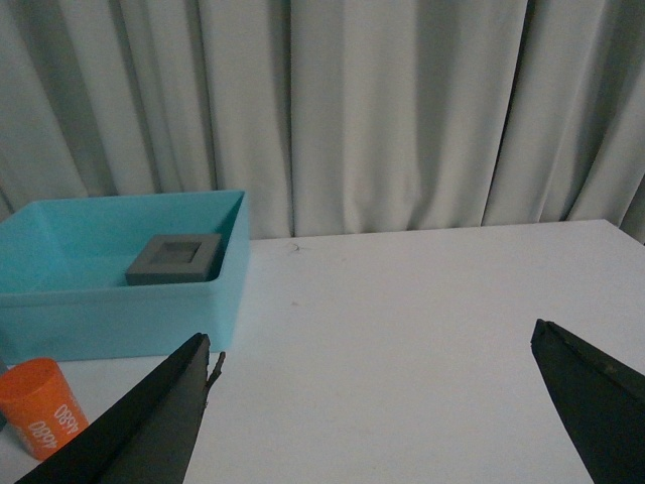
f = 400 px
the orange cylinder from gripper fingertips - 34.0 cm
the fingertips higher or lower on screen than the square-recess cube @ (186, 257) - lower
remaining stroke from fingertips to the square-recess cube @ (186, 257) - 33.7 cm
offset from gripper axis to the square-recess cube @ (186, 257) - left 17.4 cm, down 18.4 cm
